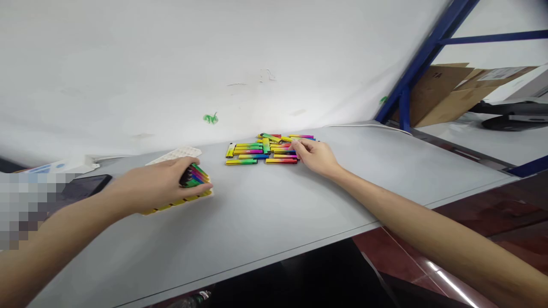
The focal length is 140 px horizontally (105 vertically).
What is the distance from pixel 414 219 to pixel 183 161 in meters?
0.37

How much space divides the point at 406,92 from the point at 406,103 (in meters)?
0.04

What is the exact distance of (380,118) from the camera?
55.5cm

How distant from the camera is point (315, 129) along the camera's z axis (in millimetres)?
521

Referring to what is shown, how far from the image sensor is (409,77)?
0.43 meters

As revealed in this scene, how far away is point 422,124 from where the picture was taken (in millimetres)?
499

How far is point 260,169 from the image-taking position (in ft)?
1.10

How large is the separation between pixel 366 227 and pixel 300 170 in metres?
0.17

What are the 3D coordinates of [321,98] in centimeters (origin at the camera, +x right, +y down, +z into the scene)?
(14.0, -23.2, 43.0)

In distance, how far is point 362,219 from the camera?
0.23 m

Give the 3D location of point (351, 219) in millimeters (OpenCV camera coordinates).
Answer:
(130, 150, 236)

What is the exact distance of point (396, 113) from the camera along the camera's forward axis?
53.8 centimetres

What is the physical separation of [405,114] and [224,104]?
2.005 feet

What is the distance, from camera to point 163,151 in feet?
1.35

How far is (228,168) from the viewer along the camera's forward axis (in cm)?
34.3

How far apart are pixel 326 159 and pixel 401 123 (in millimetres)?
455

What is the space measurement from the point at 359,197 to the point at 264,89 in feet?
1.30

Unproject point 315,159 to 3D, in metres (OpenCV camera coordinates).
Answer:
(0.076, 0.013, 0.267)
